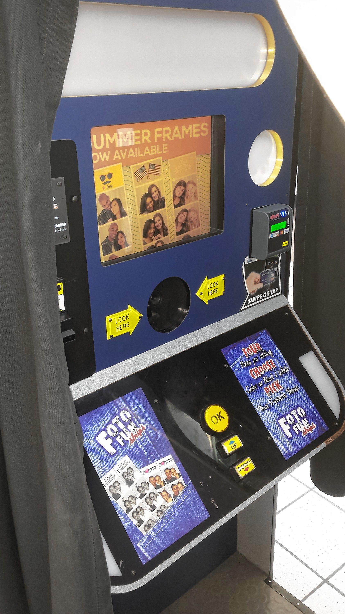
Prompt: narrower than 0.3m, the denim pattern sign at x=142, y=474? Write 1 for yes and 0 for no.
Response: 1

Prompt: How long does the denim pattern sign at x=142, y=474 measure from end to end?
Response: The actual length of the denim pattern sign at x=142, y=474 is close to 0.3m.

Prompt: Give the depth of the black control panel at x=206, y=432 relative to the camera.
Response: The photo places the black control panel at x=206, y=432 at a depth of 1.6m.

